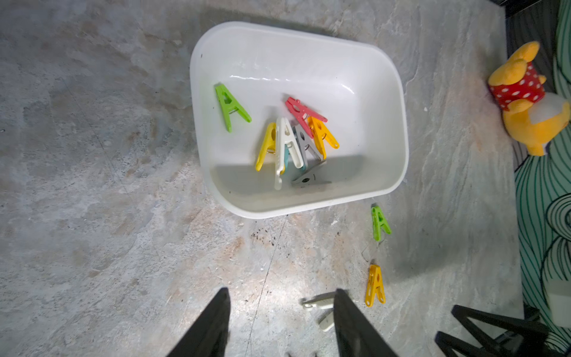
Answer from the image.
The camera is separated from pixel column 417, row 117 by 35.7cm.
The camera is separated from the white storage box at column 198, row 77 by 16.9cm.
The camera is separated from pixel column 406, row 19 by 35.4cm.
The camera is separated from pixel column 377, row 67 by 26.5cm.
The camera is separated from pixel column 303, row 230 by 26.8cm.
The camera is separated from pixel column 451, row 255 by 38.0cm.
